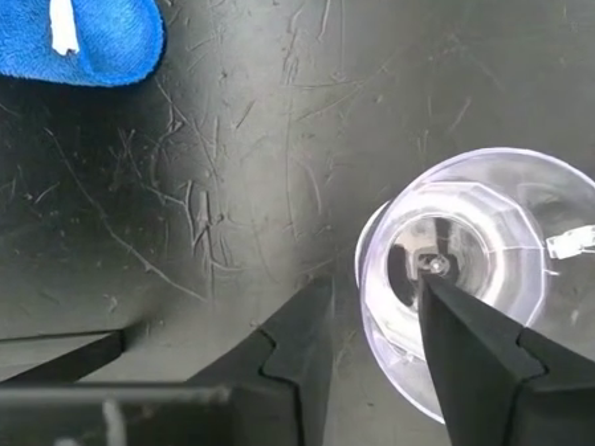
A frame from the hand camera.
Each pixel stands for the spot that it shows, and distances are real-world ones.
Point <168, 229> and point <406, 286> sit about 10.8 centimeters from each other.
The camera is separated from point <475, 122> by 18.6 centimeters.
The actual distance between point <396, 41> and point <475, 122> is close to 5.1 centimeters.
